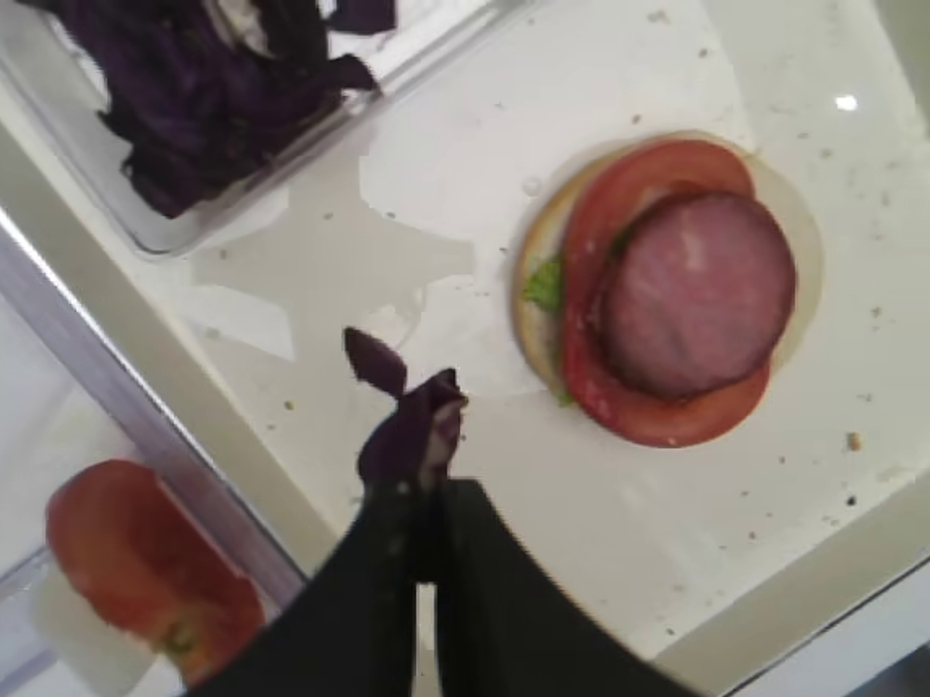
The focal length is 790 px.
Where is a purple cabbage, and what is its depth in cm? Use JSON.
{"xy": [205, 109], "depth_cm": 20.6}
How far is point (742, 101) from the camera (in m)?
0.252
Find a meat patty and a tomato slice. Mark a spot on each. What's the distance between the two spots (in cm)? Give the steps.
Meat patty: pixel (693, 312), depth ≈ 22.7 cm
Tomato slice: pixel (126, 548), depth ≈ 20.9 cm
Gap across the image ≈ 16.7 cm
Depth gap = 22.7 − 20.9 = 1.8 cm
Distance = √(gap across the image² + depth gap²) = √(16.7² + 1.8²) = 16.8 cm
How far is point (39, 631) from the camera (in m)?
0.218
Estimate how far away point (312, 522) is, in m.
0.265
